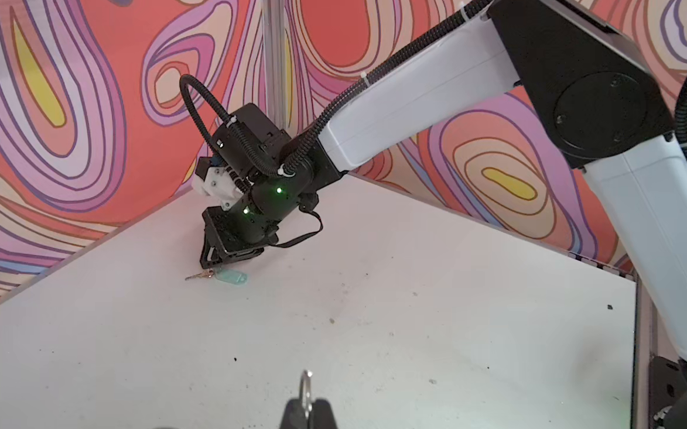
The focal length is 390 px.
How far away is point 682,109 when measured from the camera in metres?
0.288

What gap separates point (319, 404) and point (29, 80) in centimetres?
61.1

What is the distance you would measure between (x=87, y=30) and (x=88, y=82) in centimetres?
6.8

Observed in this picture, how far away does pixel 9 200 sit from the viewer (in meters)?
0.504

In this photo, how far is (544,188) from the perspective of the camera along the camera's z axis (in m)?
0.700

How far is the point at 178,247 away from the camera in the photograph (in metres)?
0.607

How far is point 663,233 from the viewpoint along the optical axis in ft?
1.038

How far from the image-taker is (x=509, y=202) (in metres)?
0.740

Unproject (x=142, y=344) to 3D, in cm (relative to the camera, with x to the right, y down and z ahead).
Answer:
(-25.1, 15.0, 46.8)

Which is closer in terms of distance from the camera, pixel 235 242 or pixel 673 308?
pixel 673 308

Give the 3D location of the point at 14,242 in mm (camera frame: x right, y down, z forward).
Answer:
(-479, 38, 524)

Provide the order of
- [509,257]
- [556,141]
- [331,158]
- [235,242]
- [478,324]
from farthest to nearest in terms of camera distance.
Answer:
[509,257] > [478,324] > [235,242] > [331,158] > [556,141]

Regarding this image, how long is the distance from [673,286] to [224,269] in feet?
1.638

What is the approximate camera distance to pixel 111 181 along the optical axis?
2.053ft

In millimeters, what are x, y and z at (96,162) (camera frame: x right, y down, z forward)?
(-401, -79, 594)

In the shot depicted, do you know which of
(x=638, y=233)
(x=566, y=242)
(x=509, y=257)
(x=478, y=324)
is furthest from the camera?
(x=566, y=242)

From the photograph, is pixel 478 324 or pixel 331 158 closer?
pixel 331 158

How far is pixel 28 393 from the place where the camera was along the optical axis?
16.08 inches

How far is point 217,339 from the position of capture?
483 millimetres

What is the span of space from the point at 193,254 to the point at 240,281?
9.8 cm

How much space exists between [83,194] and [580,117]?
0.656 meters

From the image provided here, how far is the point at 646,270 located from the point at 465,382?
0.702 ft

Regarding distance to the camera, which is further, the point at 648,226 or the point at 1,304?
the point at 1,304
